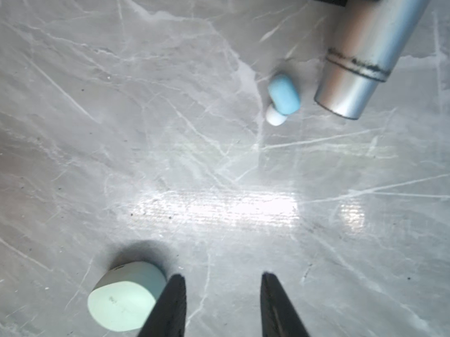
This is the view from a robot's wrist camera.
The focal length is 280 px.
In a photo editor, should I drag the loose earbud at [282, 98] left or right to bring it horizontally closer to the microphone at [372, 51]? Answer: Right.
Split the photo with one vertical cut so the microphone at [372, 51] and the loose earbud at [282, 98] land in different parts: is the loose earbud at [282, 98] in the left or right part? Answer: Left.
